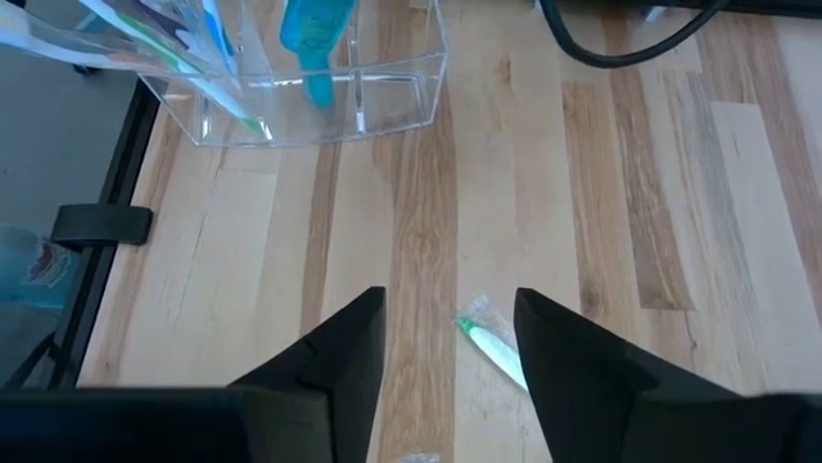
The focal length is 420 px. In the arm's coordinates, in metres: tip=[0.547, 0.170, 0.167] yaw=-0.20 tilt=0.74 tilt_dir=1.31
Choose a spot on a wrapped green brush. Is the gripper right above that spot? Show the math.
Wrapped green brush: pixel (495, 350)
Spot straight below the gripper: (411, 360)
Gap right in the image ~ 0.054 m
Gap up in the image ~ 0.006 m
Image right, in the arm's axes = (cos(yaw), sin(yaw)) = (cos(-0.20), sin(-0.20)) = (0.980, -0.199)
Image up, in the arm's axes = (-sin(yaw), cos(yaw)) = (0.199, 0.980)
Move = gap right * image right + gap up * image up = 0.054 * (0.980, -0.199) + 0.006 * (0.199, 0.980) = (0.054, -0.005) m
Goal = tip + move = (0.547, 0.170) + (0.054, -0.005) = (0.601, 0.165) m
Length of the move = sqrt(0.054**2 + (-0.005)**2) = 0.054 m
Lined up (within 0.02 m)? 0.054 >= 0.02, so no
